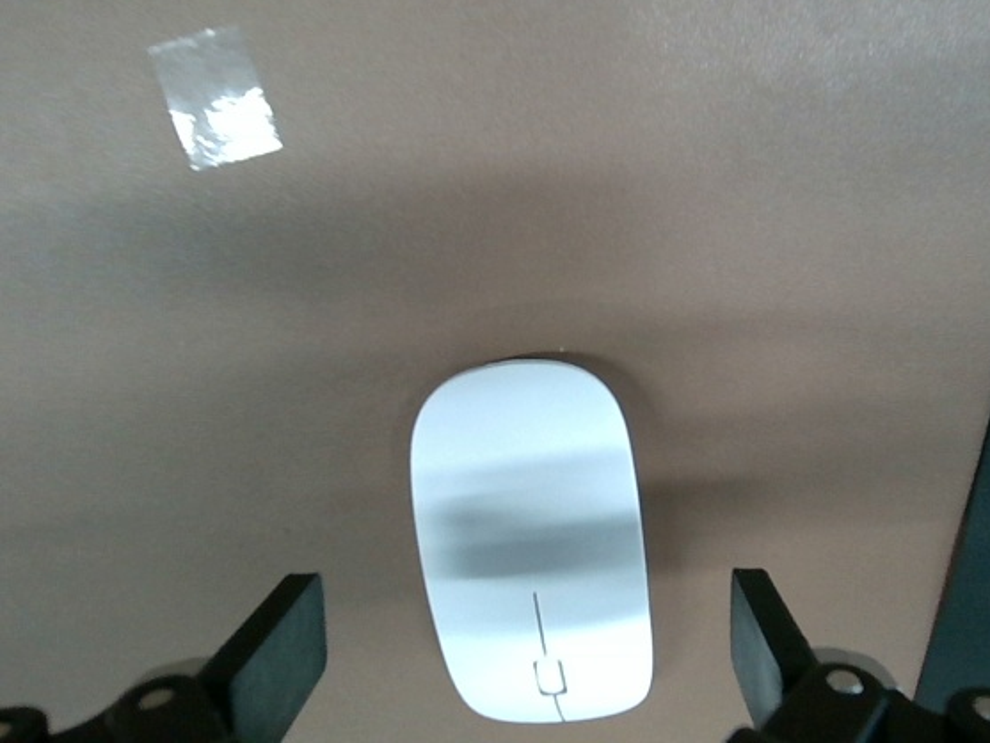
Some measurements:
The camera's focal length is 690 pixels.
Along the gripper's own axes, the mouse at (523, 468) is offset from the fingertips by 0 in to the left, 1 in up and 1 in forward.
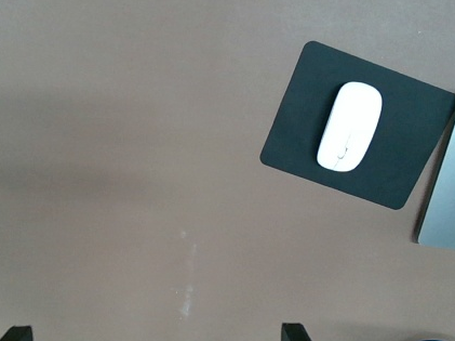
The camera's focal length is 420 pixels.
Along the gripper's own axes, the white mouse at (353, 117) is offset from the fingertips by 8 in to the right, 4 in up and 14 in forward.
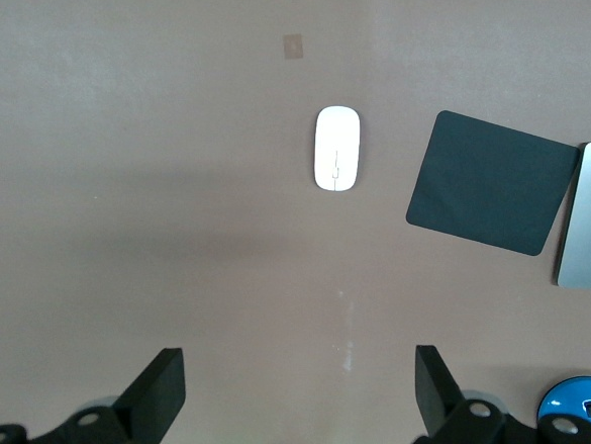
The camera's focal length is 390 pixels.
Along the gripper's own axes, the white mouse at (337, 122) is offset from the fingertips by 1 in to the right, 5 in up and 14 in forward.
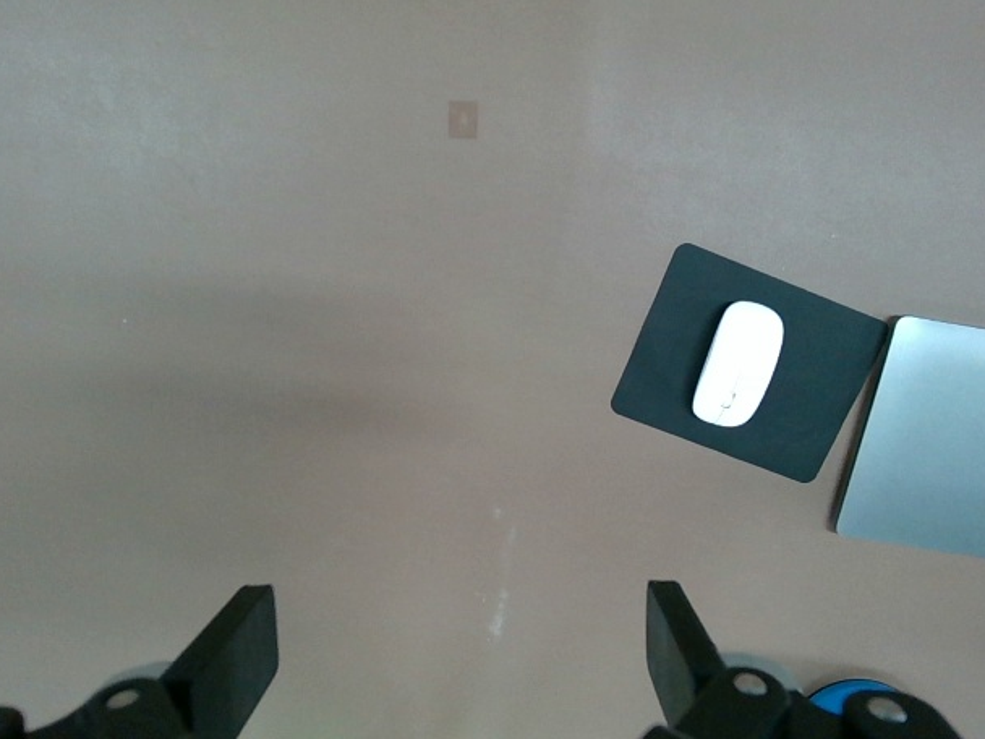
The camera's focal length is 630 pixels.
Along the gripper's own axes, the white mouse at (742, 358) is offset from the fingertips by 8 in to the right, 1 in up and 15 in forward.
